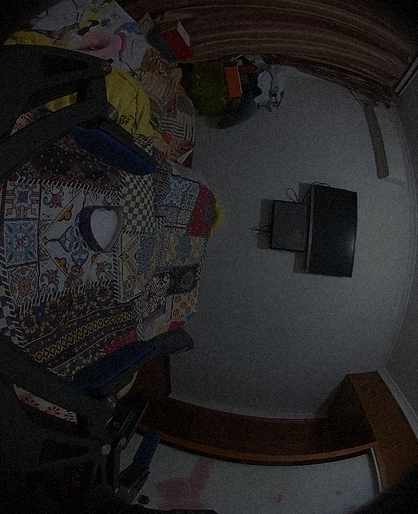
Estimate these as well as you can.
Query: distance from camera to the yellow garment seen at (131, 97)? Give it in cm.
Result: 38.7 centimeters
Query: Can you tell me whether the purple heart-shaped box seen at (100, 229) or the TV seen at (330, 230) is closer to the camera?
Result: The purple heart-shaped box
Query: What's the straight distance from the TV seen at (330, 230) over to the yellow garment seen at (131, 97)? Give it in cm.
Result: 155.4 centimeters
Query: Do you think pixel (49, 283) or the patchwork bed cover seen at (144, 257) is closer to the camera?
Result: Pixel (49, 283)
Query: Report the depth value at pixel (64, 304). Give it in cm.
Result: 29.4 centimeters
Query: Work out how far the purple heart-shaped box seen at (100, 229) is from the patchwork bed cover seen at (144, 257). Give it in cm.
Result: 17.2 centimeters
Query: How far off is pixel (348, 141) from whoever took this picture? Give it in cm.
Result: 126.6 centimeters
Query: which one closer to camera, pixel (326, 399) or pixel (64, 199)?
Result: Pixel (64, 199)
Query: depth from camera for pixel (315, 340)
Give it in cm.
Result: 152.2 centimeters
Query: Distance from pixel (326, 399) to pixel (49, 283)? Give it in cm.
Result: 258.2 centimeters
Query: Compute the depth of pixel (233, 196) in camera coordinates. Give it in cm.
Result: 161.9 centimeters
